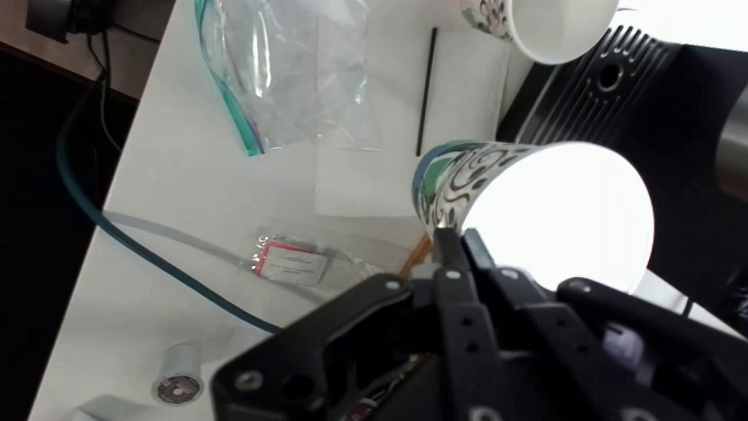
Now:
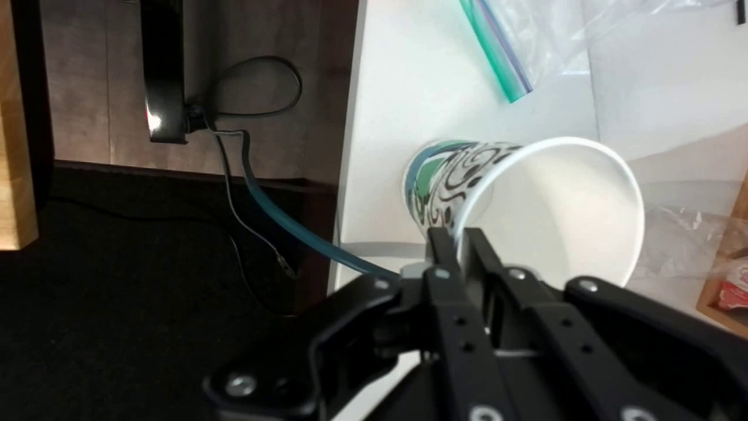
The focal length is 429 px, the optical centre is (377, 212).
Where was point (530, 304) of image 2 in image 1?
on the gripper
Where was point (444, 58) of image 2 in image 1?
[205, 112]
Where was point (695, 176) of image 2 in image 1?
[378, 237]
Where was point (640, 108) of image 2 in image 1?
[344, 185]
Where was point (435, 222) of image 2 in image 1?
moved
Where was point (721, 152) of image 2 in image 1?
[398, 227]
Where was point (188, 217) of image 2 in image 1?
[51, 112]
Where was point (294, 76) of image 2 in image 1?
hidden
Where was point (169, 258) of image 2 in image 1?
[19, 145]
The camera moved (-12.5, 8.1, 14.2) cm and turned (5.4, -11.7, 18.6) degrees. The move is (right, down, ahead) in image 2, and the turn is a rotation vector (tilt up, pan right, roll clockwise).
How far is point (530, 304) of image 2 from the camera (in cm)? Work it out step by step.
Match in image 1: it moves with the camera, so can't triangulate
Depth ≈ 10.6 cm
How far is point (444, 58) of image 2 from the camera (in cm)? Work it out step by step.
Match in image 1: (205, 112)
Lens distortion: small
Corrected for the turn = (205, 112) rotated by (-5.4, 11.7, -18.6) degrees = (286, 200)
Disparity in x = 286 - 444 = -158 px
Pixels from centre = 286 - 377 = -91 px
Depth = (focal length * move right - pixels from centre * move ahead) / disparity = (429 * (-12.5) - (-91) * 14.2) / (-158) = (-5362.5 - (-1292.2)) / (-158) = -4070.3 / (-158) = 25.8 cm
